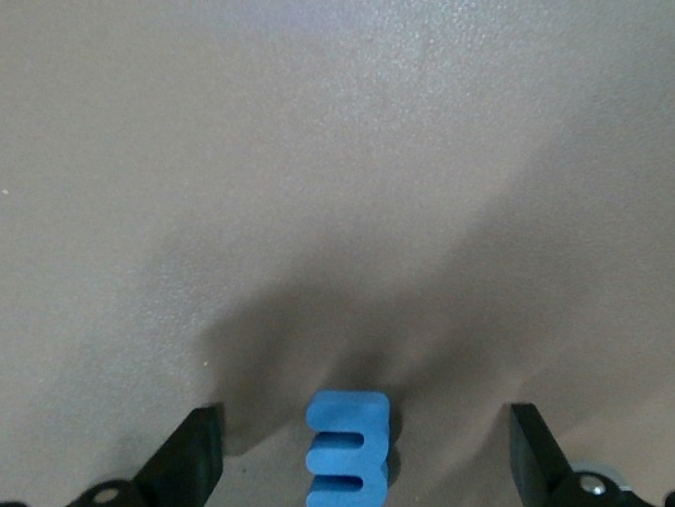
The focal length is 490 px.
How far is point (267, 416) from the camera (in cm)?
14.7
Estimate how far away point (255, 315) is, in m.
0.14
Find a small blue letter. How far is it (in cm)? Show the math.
Location: (350, 454)
Edges: (307, 454), (388, 454)
Apparent span = 388 - 307 = 81 px
True span ≈ 2.3 cm
Distance = focal length × true span / apparent span = 490 × 2.3 / 81 = 13.9 cm
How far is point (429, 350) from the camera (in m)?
0.14
